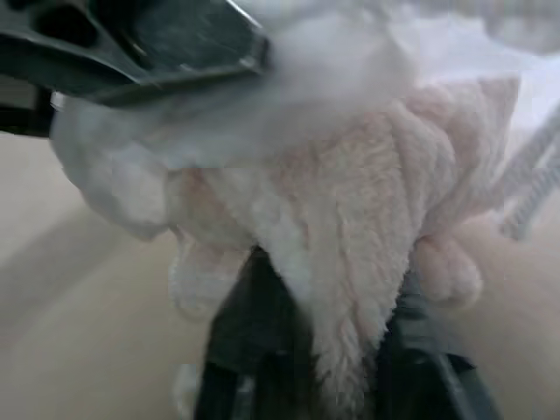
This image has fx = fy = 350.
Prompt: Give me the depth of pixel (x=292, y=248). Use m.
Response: 0.06 metres

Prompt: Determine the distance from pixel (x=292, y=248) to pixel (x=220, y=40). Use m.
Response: 0.04 metres

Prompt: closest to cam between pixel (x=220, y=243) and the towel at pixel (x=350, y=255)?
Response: the towel at pixel (x=350, y=255)

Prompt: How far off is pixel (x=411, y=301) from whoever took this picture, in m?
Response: 0.06 metres

